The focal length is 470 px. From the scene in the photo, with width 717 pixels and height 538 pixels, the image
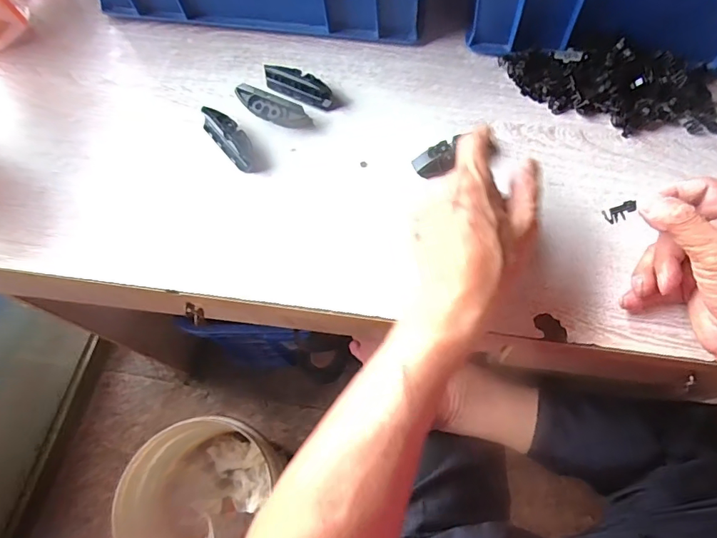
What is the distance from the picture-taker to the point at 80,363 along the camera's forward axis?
45.43 inches

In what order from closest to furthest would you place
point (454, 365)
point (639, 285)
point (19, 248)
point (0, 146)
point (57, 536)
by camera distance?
point (454, 365), point (639, 285), point (19, 248), point (0, 146), point (57, 536)

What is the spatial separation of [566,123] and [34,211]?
0.47 meters

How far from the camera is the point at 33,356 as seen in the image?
3.838 ft

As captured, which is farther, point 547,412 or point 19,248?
point 547,412

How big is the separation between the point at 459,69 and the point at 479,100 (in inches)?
1.69

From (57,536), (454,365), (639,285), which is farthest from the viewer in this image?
(57,536)

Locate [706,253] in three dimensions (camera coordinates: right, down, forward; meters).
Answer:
(0.218, -0.010, 0.276)

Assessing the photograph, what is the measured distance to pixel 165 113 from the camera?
0.46 m

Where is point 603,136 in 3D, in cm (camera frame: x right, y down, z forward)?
(22.5, -12.1, 41.4)

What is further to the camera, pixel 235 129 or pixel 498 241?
pixel 235 129

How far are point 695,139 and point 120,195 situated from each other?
0.51m

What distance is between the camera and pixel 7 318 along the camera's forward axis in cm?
110.5

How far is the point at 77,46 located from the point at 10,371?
0.94 metres

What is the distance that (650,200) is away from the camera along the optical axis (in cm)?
30.4

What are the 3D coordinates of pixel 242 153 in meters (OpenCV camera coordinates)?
(-0.100, -0.102, 0.426)

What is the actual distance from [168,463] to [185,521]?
116mm

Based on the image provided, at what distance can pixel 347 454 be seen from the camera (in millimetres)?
287

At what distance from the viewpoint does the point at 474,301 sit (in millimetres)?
296

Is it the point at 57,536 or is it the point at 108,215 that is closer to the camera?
the point at 108,215

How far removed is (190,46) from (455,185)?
0.34m

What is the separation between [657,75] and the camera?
407mm

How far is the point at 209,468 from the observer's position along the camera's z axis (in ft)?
3.37
